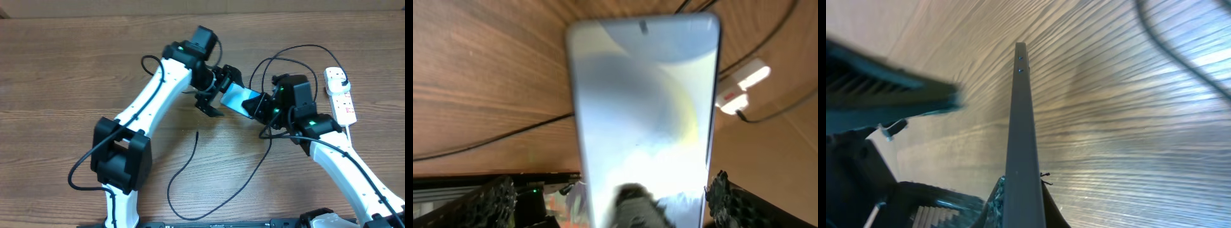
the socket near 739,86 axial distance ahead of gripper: 29 centimeters
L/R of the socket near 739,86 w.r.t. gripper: right
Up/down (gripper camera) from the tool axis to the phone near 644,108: up
